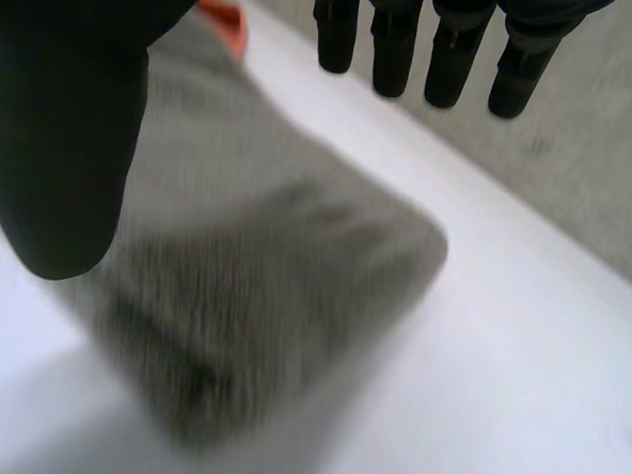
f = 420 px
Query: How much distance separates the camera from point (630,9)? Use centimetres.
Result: 50.9
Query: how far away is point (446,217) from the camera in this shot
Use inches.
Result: 15.8
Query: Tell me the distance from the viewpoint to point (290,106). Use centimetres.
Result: 42.5
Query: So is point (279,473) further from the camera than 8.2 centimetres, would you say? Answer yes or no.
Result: Yes.
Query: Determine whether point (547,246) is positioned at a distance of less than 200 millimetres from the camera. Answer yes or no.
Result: No.
